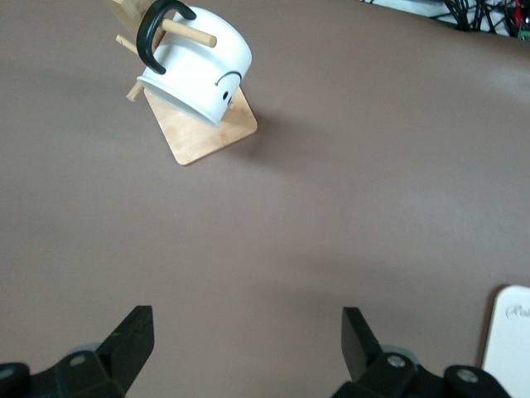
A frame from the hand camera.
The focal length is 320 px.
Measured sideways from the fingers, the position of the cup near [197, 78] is 6 cm left.
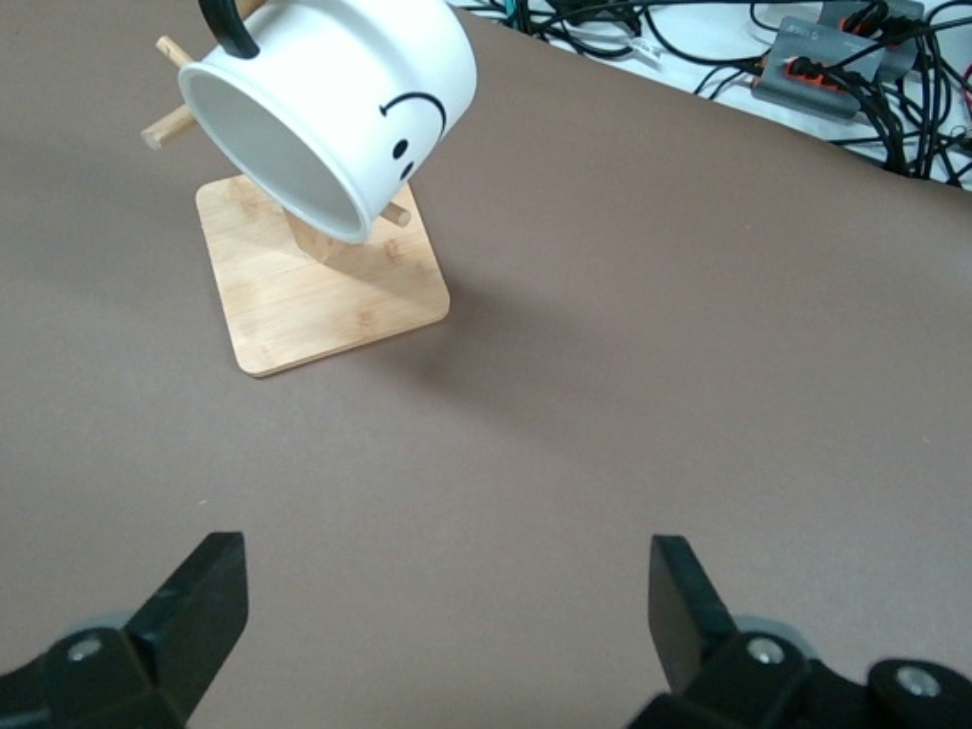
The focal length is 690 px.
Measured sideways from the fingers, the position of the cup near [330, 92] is 5 cm left.
